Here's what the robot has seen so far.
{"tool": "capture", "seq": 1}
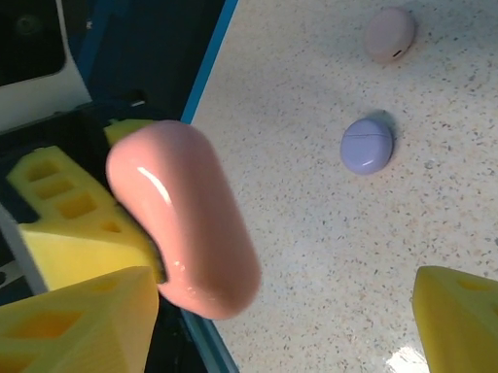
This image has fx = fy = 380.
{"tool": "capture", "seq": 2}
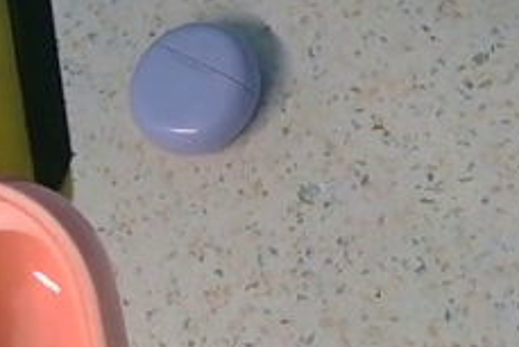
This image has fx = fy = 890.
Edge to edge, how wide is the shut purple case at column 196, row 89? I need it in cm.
5.0

